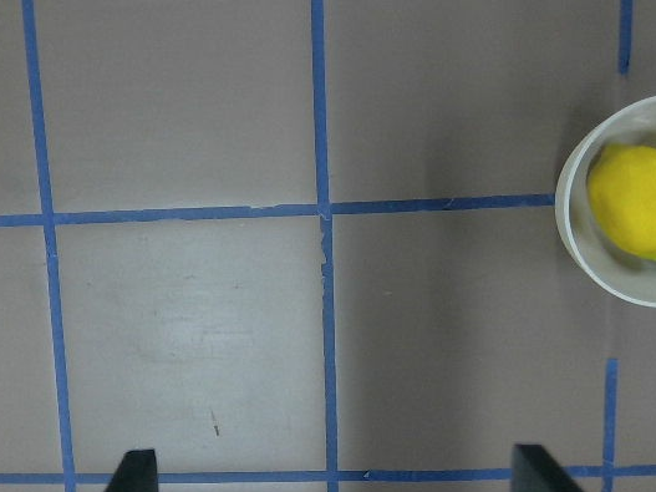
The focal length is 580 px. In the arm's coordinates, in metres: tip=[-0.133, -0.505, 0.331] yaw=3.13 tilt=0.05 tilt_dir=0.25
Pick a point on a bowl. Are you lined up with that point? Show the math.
Bowl: pixel (646, 283)
Where the gripper would land: (321, 270)
Error right in the picture ~ 0.255 m
Error up in the picture ~ -0.006 m
Picture right, in the arm's axes = (cos(yaw), sin(yaw)) = (cos(3.13), sin(3.13)) = (-1.000, 0.012)
Picture up, in the arm's axes = (-sin(yaw), cos(yaw)) = (-0.012, -1.000)
Move = error right * picture right + error up * picture up = 0.255 * (-1.000, 0.012) + (-0.006) * (-0.012, -1.000) = (-0.255, 0.009) m
New position = tip + move = (-0.133, -0.505) + (-0.255, 0.009) = (-0.388, -0.496) m
Length of the move = sqrt((-0.255)**2 + 0.009**2) = 0.255 m
Lined up (within 0.02 m)? 0.255 >= 0.02, so no
